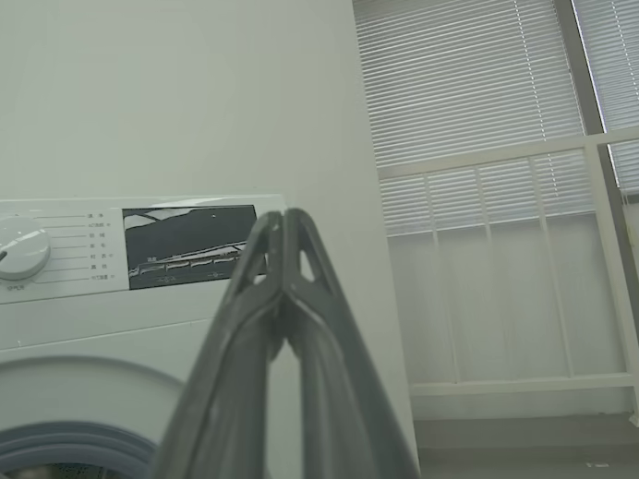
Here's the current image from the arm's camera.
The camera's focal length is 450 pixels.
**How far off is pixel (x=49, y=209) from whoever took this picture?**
41.4 centimeters.

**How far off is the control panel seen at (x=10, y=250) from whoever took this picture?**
39.6 centimeters.

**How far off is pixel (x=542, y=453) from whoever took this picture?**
156.5 centimeters.

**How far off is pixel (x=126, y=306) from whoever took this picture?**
43.8 centimeters.

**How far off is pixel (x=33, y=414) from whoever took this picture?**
40.0 centimeters.

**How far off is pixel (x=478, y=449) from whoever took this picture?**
162.3 centimeters.

